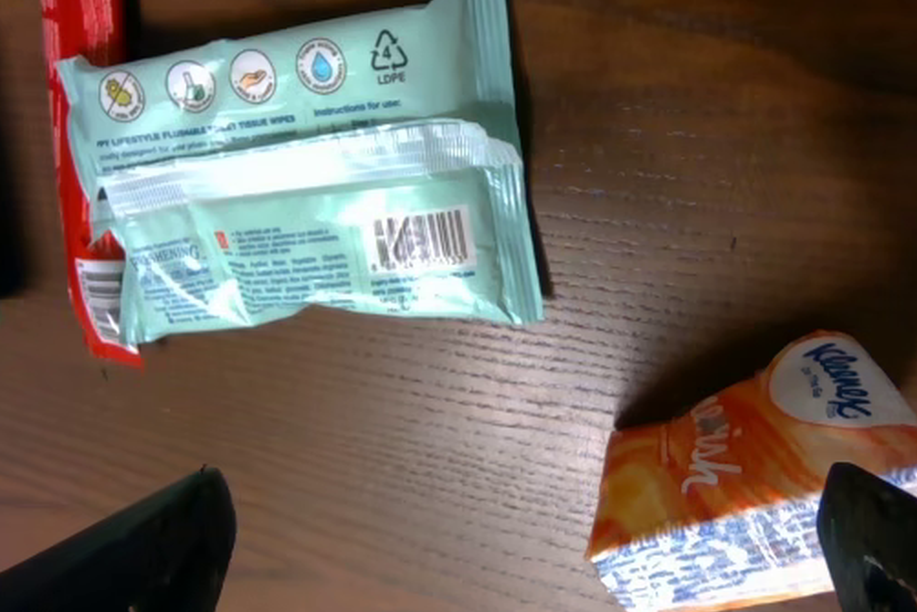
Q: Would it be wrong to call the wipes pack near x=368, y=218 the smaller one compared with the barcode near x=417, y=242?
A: Yes
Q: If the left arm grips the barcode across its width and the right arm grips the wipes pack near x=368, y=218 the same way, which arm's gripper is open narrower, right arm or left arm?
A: Left arm
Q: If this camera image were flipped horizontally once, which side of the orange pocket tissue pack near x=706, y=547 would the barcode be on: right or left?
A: Right
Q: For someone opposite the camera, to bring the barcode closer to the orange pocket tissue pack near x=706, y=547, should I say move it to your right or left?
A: Left
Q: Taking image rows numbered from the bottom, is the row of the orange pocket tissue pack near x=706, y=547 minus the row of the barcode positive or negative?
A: Negative
